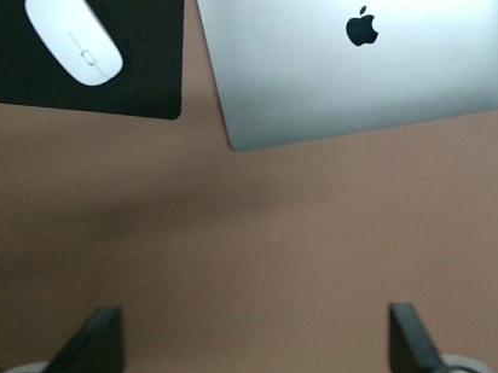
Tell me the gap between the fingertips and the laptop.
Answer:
35.4 cm
